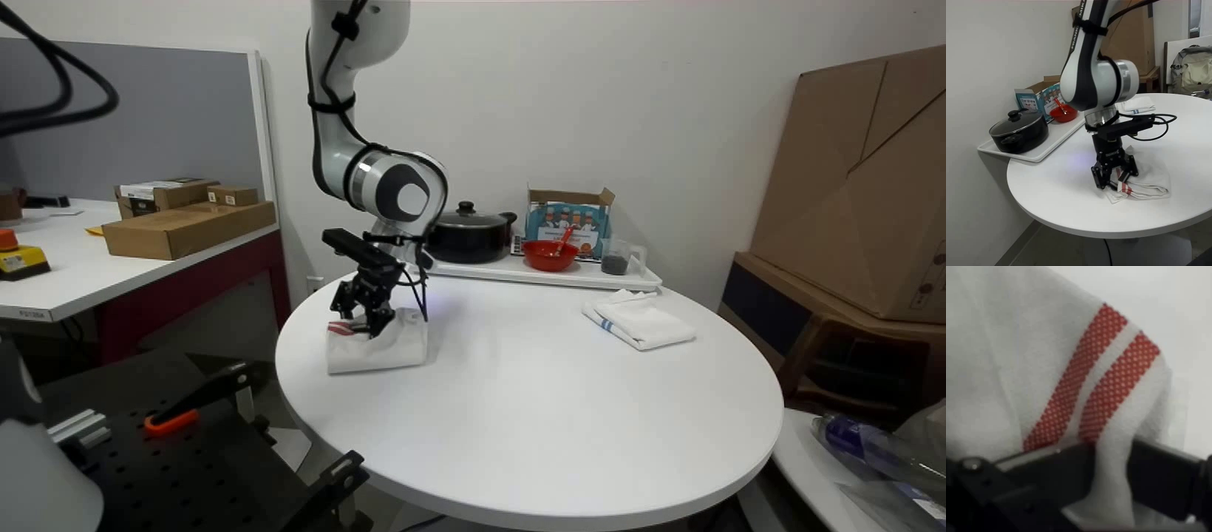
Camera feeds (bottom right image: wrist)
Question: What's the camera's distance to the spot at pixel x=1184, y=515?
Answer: Around 136 mm.

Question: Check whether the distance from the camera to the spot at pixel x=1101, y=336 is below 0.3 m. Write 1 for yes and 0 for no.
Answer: 1

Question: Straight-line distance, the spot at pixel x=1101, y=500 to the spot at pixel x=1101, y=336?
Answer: Around 59 mm.

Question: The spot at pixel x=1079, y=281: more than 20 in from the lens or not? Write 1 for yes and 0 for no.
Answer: 0

